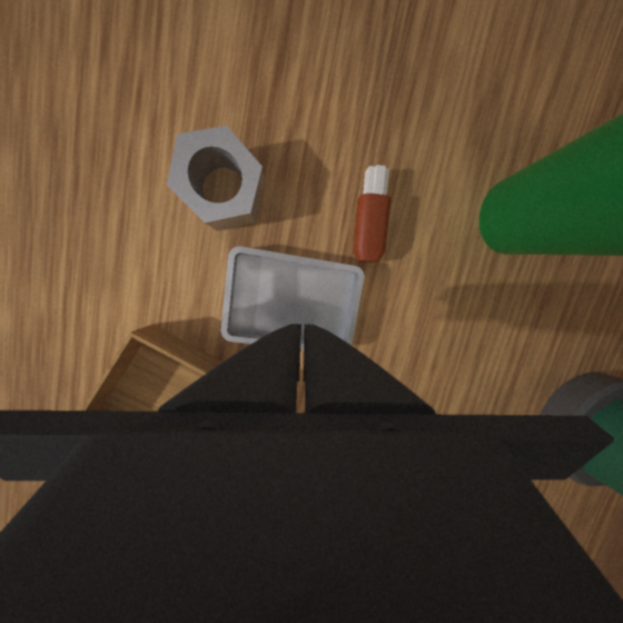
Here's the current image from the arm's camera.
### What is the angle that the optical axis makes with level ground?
78 deg

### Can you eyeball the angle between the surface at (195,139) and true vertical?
90 deg

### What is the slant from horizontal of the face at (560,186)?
84 deg

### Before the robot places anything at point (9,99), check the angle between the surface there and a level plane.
0 deg

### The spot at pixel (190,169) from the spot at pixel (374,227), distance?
10 centimeters

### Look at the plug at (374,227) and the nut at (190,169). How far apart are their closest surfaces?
5 centimeters

